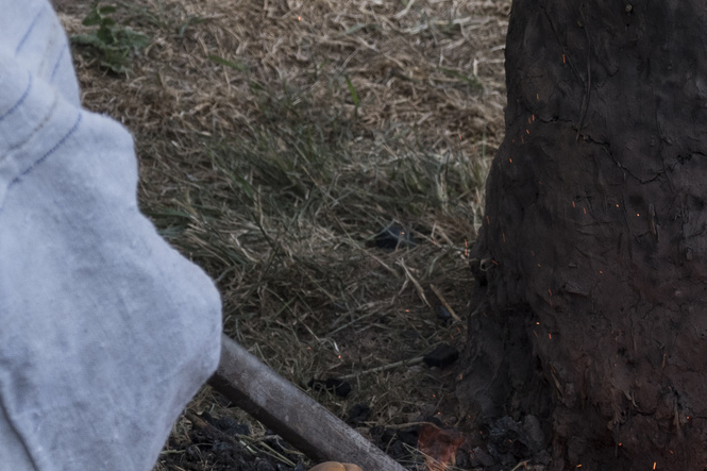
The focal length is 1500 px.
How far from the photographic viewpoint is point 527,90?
286 cm

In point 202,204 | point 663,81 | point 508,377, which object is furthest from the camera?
point 202,204

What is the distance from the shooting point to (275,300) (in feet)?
11.9

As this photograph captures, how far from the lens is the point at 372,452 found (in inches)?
105

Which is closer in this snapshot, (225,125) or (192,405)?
(192,405)

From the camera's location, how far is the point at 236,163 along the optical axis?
4.21 m

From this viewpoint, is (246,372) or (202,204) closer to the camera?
(246,372)

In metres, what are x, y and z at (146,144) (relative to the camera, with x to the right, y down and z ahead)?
(-0.59, -0.26, 4.41)

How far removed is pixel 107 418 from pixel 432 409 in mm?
1811

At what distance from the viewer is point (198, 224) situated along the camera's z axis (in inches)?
154

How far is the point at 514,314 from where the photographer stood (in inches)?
120

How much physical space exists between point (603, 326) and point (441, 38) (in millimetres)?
2335

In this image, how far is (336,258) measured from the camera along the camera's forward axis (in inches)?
148

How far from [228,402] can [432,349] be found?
1.73 feet

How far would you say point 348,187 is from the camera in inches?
160

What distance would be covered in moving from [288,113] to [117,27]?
82cm

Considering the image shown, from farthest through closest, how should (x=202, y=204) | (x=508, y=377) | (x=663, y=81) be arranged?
(x=202, y=204)
(x=508, y=377)
(x=663, y=81)

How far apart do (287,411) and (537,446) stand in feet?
2.00

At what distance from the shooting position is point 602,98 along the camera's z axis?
2.68 m

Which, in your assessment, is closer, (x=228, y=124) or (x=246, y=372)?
(x=246, y=372)

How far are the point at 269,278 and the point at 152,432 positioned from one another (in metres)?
2.16

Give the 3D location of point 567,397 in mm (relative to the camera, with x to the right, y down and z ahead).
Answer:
(418, 317, 2904)

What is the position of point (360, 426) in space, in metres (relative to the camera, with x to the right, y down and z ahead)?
(0.02, 0.40, 3.17)
